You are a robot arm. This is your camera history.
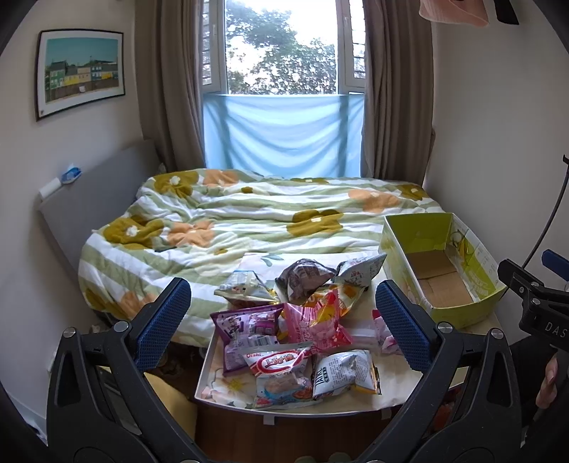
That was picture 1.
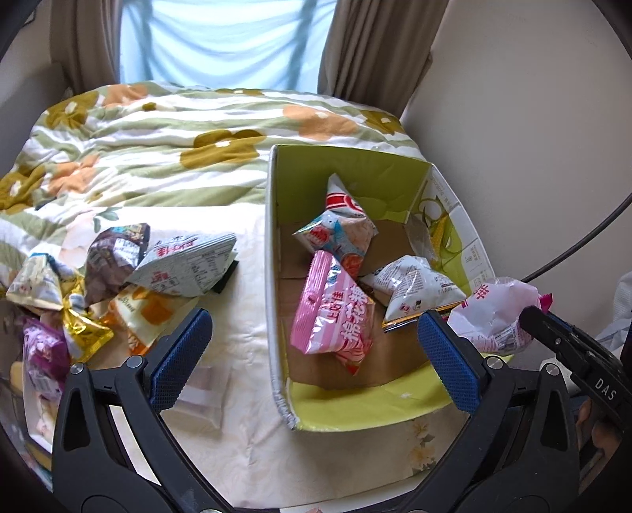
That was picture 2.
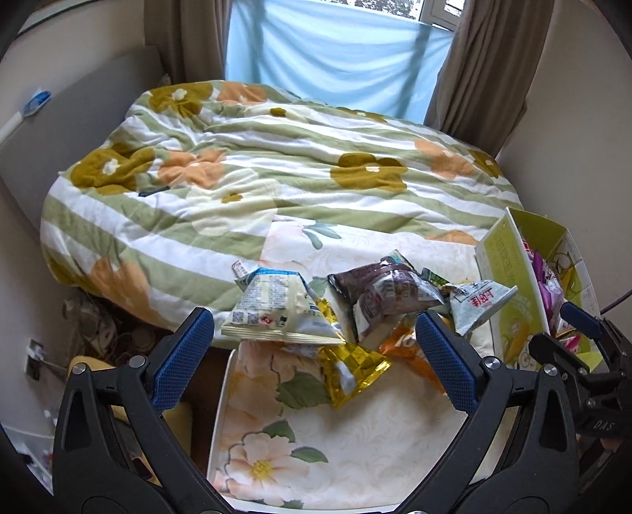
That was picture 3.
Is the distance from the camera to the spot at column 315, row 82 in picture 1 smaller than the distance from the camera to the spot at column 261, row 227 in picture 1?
no
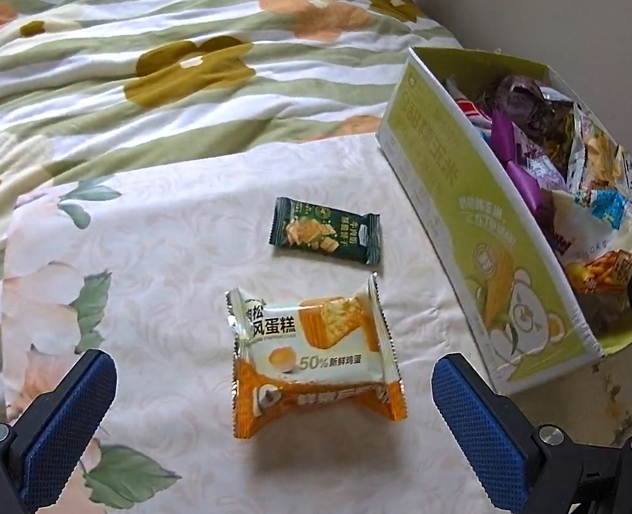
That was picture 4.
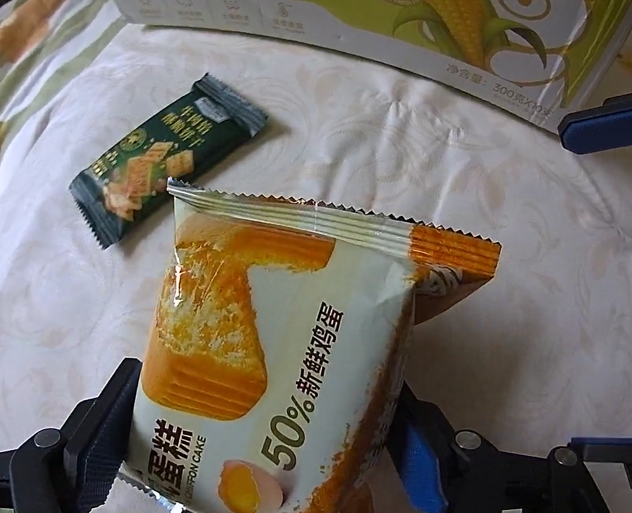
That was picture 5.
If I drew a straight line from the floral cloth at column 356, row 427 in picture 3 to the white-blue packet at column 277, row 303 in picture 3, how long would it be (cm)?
20.0
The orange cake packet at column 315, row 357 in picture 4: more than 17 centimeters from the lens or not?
yes
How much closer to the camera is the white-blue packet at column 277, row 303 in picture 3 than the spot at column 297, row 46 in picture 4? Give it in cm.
57.5
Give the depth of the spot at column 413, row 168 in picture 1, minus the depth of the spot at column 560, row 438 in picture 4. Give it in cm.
144.8
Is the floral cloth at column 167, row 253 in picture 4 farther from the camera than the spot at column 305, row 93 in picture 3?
no
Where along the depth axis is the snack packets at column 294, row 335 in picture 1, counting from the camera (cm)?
38.8
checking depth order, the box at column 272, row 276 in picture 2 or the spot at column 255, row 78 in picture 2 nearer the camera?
box at column 272, row 276 in picture 2
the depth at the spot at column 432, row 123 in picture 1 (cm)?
128.9
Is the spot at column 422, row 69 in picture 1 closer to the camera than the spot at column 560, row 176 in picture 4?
no
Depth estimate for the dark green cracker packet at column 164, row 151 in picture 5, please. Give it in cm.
16.8
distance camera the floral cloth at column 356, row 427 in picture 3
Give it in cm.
24.5
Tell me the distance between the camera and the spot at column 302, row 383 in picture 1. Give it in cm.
28.5
